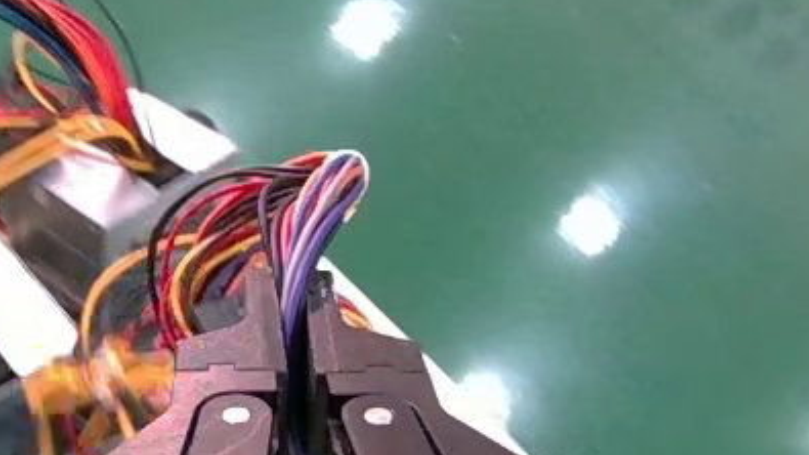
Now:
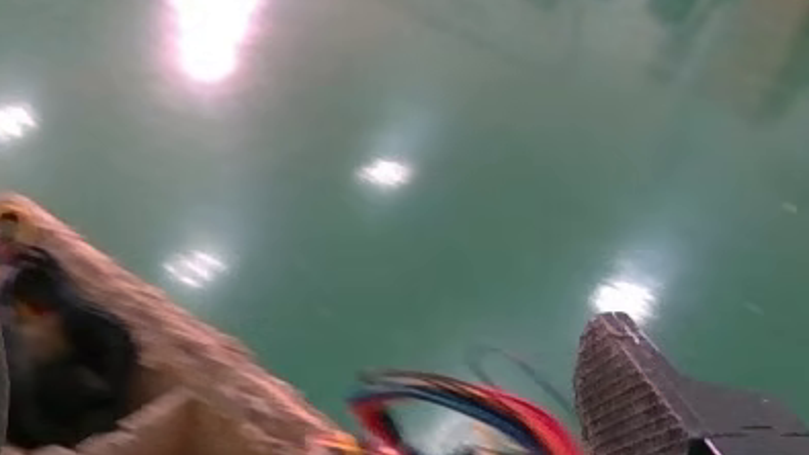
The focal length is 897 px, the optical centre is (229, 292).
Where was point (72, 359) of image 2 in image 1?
out of view
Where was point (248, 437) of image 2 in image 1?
out of view
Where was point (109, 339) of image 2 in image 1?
out of view
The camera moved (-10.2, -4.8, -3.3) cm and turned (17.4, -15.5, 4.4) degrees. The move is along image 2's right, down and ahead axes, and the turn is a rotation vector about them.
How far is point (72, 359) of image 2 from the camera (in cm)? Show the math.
Same point in image 1: out of view, so can't triangulate
Depth ≈ 45.6 cm
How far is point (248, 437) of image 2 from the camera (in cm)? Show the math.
Same point in image 1: out of view, so can't triangulate
Depth ≈ 41.4 cm
